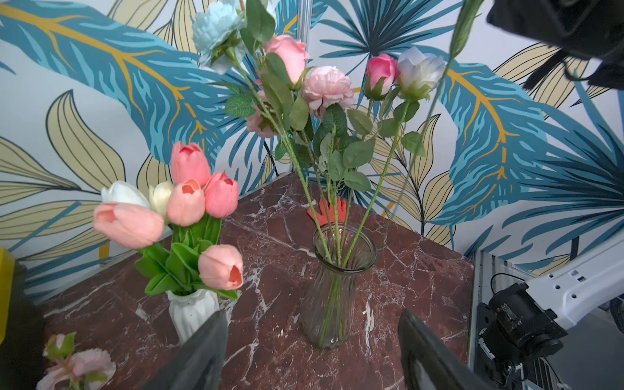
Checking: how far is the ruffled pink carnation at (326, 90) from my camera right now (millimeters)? About 289 mm.
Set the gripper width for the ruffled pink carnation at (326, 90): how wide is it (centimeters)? I'd put it at 6.6 cm.
